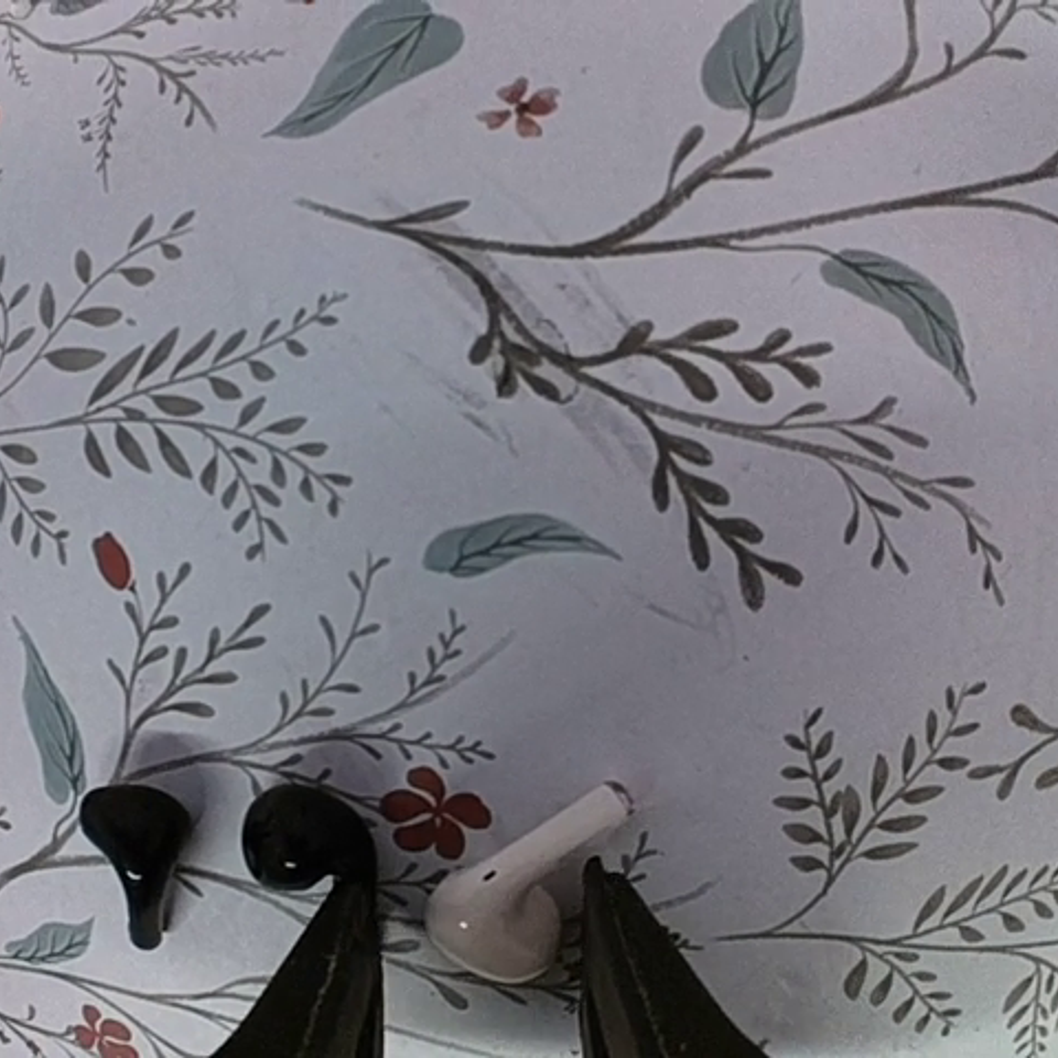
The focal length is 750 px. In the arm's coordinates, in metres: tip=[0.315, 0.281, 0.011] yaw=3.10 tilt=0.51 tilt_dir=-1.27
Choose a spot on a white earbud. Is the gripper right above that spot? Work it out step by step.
White earbud: at (492, 920)
Going straight down, the gripper lands at: (477, 909)
Gap right in the image ≈ 0.002 m
Gap up in the image ≈ 0.000 m
Image right, in the arm's axes = (cos(yaw), sin(yaw)) = (cos(3.10), sin(3.10)) = (-0.999, 0.042)
Image up, in the arm's axes = (-sin(yaw), cos(yaw)) = (-0.042, -0.999)
Move = gap right · image right + gap up · image up = 0.002 · (-0.999, 0.042) + 0.000 · (-0.042, -0.999) = (-0.002, 0.000) m
Goal = tip + move = (0.315, 0.281) + (-0.002, 0.000) = (0.313, 0.281) m
Distance to move = √((-0.002)² + 0.000²) = 0.002 m
Lined up (within 0.02 m)? 0.002 < 0.02, so yes
